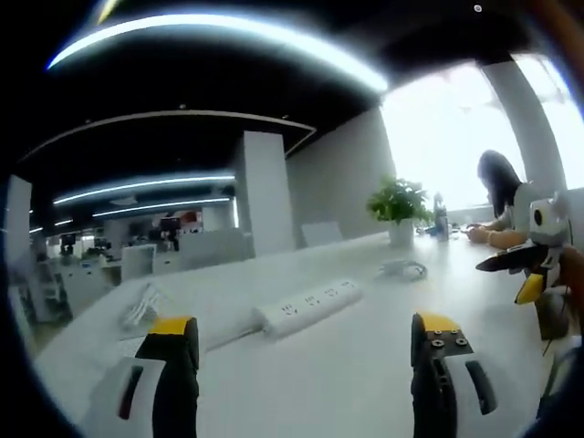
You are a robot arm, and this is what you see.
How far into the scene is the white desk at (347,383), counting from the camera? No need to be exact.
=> approx. 0.14 metres
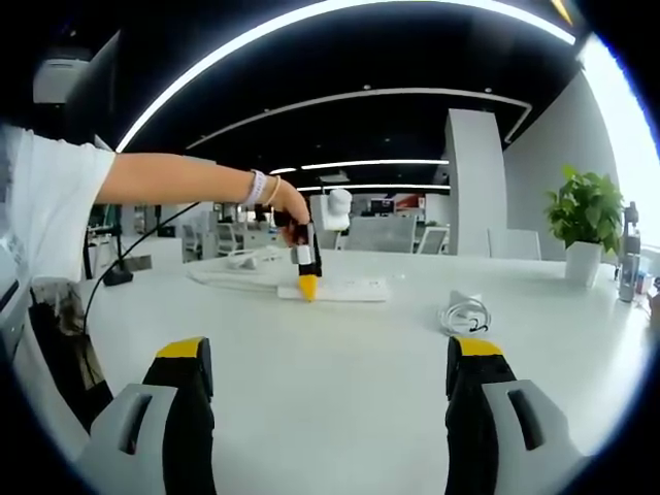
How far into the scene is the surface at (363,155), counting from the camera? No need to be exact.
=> approx. 4.24 metres
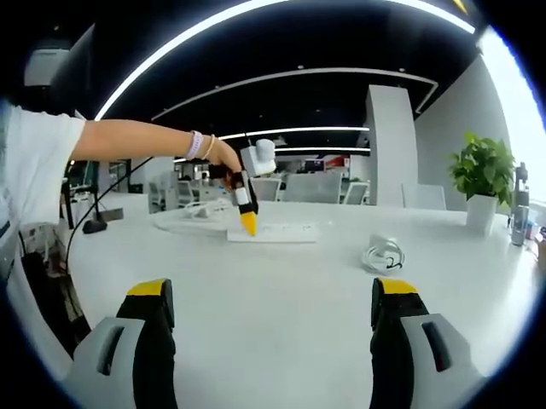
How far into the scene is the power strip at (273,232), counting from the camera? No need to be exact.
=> approx. 0.38 metres
